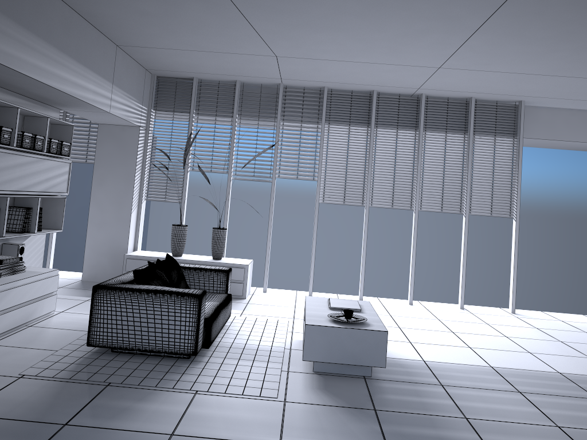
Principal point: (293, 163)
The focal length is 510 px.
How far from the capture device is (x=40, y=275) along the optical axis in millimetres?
4871

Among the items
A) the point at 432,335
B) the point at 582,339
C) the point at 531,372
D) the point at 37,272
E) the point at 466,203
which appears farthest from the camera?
the point at 466,203

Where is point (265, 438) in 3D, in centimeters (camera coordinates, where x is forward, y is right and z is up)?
(285, -16, -155)

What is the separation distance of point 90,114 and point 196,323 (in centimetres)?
350

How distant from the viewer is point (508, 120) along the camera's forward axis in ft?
24.5

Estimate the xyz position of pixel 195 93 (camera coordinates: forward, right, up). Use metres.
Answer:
(7.51, -1.45, 1.04)

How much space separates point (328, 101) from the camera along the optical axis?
297 inches

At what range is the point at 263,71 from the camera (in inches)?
269

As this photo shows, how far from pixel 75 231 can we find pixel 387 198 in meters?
11.2

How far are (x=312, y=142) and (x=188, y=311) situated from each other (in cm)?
398

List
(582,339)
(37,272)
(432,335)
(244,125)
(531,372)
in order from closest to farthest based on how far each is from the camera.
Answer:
(531,372) < (37,272) < (432,335) < (582,339) < (244,125)

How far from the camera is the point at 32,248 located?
5.72 m

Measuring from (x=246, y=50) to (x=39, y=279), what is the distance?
3.27 metres

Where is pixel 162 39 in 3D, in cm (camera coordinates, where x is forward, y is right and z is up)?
(577, -150, 142)

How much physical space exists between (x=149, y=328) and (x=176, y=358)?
1.15 feet

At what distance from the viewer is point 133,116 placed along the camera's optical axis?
272 inches

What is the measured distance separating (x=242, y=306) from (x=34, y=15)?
389 cm

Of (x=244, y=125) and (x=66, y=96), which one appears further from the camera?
(x=244, y=125)

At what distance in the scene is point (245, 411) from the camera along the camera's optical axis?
3.19 meters

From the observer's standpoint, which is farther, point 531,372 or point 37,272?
point 37,272

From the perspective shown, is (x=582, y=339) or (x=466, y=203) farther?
(x=466, y=203)

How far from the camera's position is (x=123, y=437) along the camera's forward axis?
2.73 metres

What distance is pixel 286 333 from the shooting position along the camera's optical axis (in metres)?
5.10
